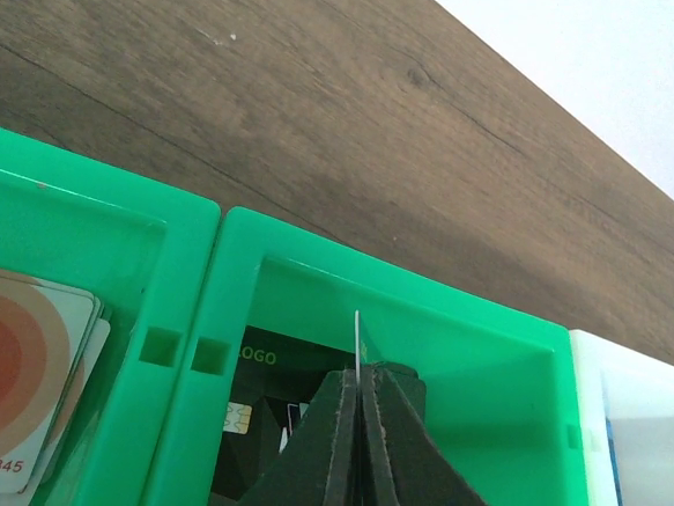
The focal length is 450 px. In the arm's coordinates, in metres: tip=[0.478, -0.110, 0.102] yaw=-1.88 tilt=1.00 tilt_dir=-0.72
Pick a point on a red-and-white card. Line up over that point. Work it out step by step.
Red-and-white card: pixel (28, 373)
Spot straight below the gripper: (254, 416)
Error right in the image ≈ -0.064 m
Error up in the image ≈ 0.010 m
Image right, in the arm's axes = (cos(yaw), sin(yaw)) = (cos(-1.88), sin(-1.88)) = (-0.304, -0.953)
Image up, in the arm's axes = (-sin(yaw), cos(yaw)) = (0.953, -0.304)
Move = error right · image right + error up · image up = -0.064 · (-0.304, -0.953) + 0.010 · (0.953, -0.304) = (0.029, 0.058) m
Target = tip + move = (0.478, -0.110) + (0.029, 0.058) = (0.507, -0.052) m
Length of the move = √(0.029² + 0.058²) = 0.065 m
Lined up to begin with (within 0.02 m)? 0.065 ≥ 0.02, so no
